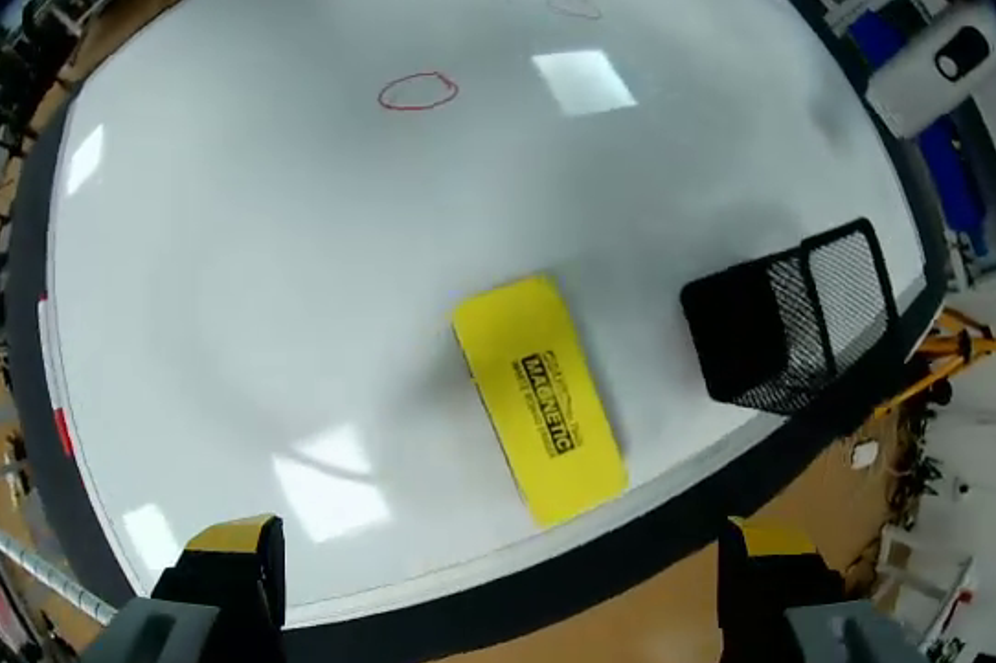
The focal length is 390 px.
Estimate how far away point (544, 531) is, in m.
0.193
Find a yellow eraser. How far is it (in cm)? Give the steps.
Pixel: (515, 329)
Opposite edges: (491, 419), (592, 380)
Apparent span = √((592 - 491)² + (419 - 380)²) = 108 px
Real span ≈ 4.8 cm
Distance = focal length · real span / apparent span = 390 · 4.8 / 108 = 17.3 cm
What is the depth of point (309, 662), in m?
0.180
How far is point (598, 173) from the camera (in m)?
0.198
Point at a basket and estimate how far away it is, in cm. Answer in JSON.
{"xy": [829, 307], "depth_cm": 21.4}
